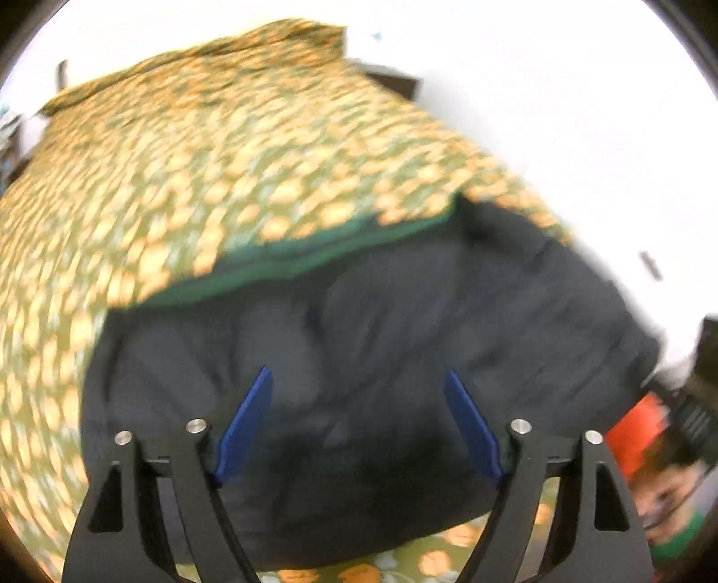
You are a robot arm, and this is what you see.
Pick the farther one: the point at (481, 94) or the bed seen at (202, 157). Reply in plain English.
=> In this photo, of the point at (481, 94) and the bed seen at (202, 157), the more distant one is the point at (481, 94).
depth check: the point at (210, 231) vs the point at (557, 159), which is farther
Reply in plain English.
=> Seen from the camera, of the point at (210, 231) and the point at (557, 159) the further one is the point at (557, 159).
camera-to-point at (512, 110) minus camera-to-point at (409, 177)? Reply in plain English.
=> The front-to-back separation from the point at (409, 177) back to the point at (512, 110) is 56.0 cm.
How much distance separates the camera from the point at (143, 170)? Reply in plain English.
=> From where the picture was taken, the point at (143, 170) is about 40.8 cm away.
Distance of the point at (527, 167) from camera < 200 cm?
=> Yes.
